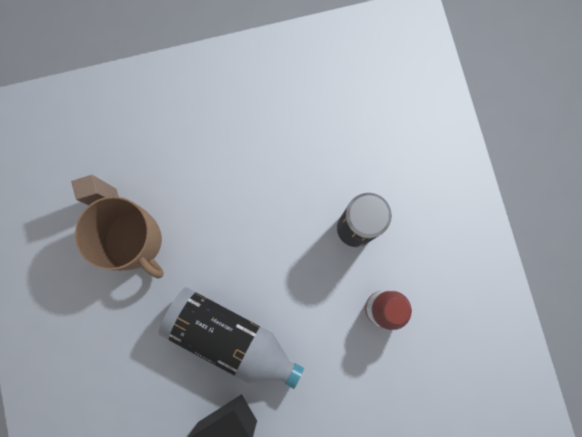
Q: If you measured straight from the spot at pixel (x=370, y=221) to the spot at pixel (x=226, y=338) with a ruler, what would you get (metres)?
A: 0.228
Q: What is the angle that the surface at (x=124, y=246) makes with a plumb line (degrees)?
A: 90
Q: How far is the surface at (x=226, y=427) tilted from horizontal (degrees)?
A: 0
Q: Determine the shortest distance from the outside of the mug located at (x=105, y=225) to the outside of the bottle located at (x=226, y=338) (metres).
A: 0.032
